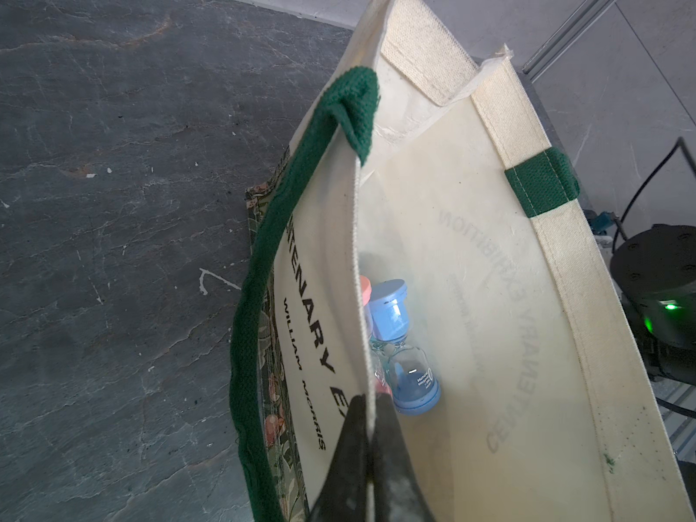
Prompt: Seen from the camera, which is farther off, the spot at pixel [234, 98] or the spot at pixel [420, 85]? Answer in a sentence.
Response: I'd go with the spot at pixel [234, 98].

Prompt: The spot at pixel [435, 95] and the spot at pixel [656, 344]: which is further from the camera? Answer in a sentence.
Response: The spot at pixel [656, 344] is deeper.

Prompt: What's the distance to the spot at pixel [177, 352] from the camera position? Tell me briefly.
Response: About 27.0 cm.

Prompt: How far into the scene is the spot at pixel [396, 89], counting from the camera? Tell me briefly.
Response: Close to 16.4 cm.

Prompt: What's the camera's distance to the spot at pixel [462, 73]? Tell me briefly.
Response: Estimated at 16.6 cm.

